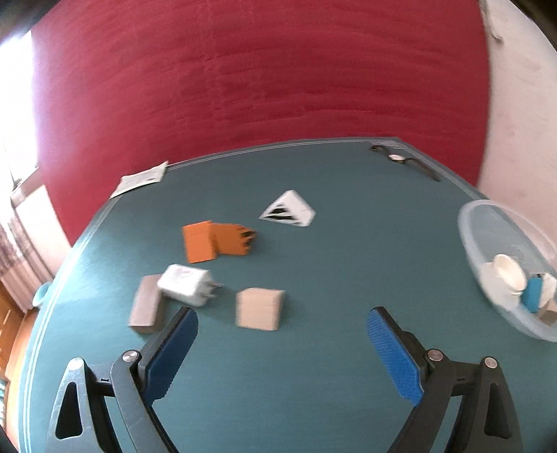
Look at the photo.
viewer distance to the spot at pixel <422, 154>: 433 mm
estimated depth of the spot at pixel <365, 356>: 127 mm
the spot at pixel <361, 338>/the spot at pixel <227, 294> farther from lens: The spot at pixel <227, 294>
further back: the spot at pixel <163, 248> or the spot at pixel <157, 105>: The spot at pixel <157, 105>
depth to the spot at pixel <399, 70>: 437 mm
